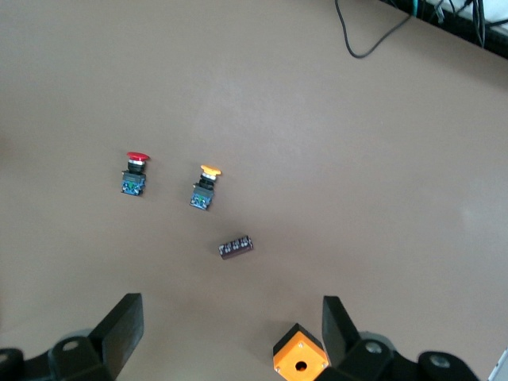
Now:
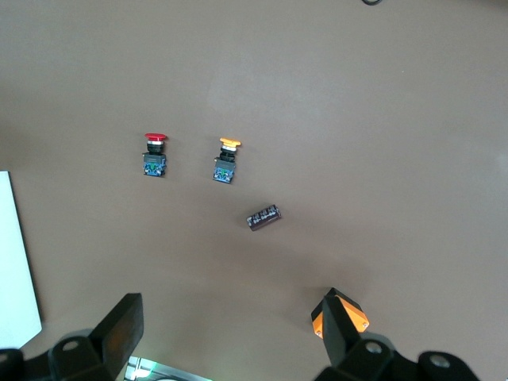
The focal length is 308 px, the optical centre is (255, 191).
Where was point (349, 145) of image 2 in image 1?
[325, 186]
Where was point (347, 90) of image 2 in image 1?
[328, 133]
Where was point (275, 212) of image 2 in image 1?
[248, 243]
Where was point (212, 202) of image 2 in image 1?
[186, 226]
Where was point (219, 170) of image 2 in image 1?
[197, 196]
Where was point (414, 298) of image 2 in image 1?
hidden
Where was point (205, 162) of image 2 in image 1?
[184, 186]
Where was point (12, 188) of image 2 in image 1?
out of view
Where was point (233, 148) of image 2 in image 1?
[213, 177]
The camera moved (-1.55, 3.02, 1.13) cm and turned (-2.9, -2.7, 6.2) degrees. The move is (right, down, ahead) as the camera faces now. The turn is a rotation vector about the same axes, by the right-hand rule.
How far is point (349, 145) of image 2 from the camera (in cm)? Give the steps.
In image 1: (325, 186)
Lens distortion: small
Without the rotation = (325, 186) rotated by (2.9, 2.7, -6.2) degrees = (339, 162)
Parallax in y = 162 − 145 = 17 px
Pixels from centre = 162 − 191 = -29 px
Depth = (focal length × move down − pixels from centre × move ahead) / parallax = (308 × 3.02 − (-29) × 1.13) / 17 = (930.16 − (-32.77)) / 17 = 962.93 / 17 = 56.6 cm
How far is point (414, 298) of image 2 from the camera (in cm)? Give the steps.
In image 1: hidden, so can't triangulate
Depth by eye ≈ 61.4 cm
